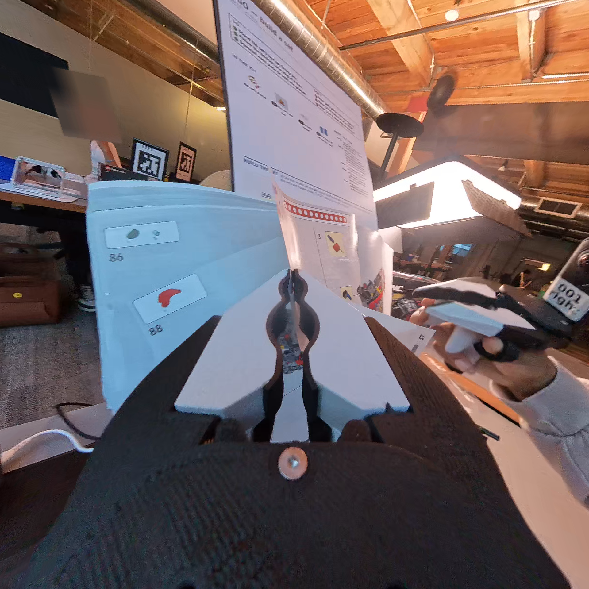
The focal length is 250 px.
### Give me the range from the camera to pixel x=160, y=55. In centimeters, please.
About 355.3 cm from the camera.

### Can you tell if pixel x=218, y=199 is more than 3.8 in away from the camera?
yes

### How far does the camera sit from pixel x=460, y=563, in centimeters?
I'd estimate 3.9 cm.

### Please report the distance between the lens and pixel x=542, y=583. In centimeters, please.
3.9 cm, roughly.

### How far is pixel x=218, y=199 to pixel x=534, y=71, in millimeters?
roughly 4628 mm

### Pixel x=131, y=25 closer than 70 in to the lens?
no

